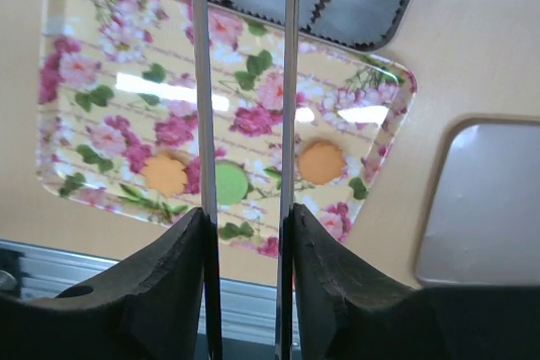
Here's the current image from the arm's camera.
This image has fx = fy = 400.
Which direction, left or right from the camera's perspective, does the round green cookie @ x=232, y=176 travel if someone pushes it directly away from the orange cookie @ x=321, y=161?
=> left
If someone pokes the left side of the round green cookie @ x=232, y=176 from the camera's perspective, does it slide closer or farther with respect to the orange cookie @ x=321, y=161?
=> closer
